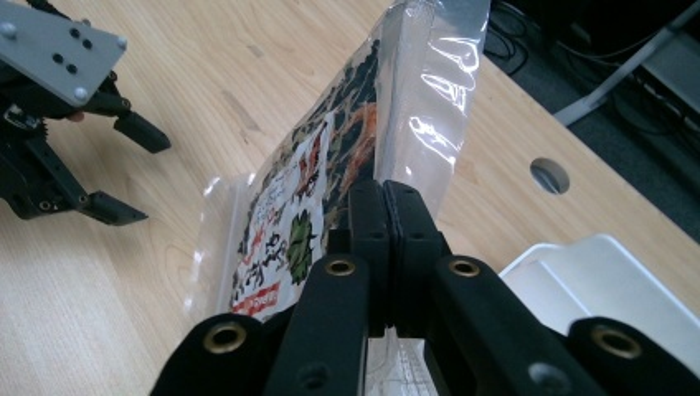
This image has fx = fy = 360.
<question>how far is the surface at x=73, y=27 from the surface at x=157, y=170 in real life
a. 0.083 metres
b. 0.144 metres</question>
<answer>b</answer>
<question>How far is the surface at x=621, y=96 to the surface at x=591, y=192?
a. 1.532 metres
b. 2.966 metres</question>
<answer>a</answer>
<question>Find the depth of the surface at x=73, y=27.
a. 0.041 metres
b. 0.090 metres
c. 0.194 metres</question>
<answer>c</answer>
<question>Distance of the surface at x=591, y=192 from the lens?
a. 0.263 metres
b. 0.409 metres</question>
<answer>b</answer>
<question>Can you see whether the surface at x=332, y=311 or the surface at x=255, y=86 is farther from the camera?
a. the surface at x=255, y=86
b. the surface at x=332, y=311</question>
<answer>a</answer>
